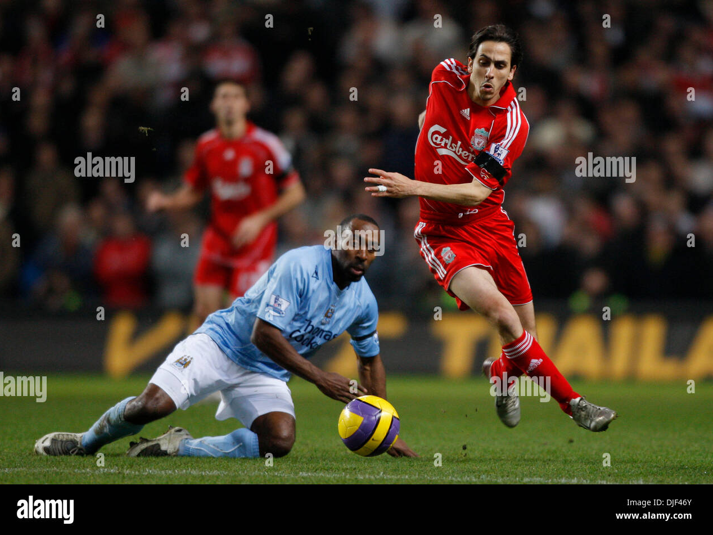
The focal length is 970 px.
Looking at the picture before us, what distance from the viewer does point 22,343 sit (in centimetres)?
1311

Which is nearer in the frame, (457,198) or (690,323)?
(457,198)

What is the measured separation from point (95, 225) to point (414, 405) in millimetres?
6222

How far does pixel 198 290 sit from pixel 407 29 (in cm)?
770

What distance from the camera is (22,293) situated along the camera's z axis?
14.2 metres

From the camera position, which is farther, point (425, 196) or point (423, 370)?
point (423, 370)

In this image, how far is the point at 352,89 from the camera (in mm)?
15250

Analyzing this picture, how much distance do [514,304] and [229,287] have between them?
3.78 meters

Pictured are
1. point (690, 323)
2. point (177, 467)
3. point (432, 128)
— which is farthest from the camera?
point (690, 323)

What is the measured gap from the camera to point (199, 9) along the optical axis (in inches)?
631

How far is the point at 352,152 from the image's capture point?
1499 cm

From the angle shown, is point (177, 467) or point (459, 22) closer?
point (177, 467)

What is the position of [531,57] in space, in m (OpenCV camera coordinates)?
(2.85, -3.43, 15.91)

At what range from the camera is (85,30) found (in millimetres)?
16005

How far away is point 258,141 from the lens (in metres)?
10.2

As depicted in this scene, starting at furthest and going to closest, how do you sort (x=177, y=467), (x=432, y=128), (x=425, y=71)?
(x=425, y=71), (x=432, y=128), (x=177, y=467)

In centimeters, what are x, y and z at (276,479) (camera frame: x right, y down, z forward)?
(-44, 117, 537)

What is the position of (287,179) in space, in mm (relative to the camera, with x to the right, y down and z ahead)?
(-717, -913, 10139)

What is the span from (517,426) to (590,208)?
20.5ft

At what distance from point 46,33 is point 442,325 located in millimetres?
8492

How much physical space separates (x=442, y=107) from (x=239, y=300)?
1.97 metres

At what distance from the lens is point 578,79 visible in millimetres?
15743

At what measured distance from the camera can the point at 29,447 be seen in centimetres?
673
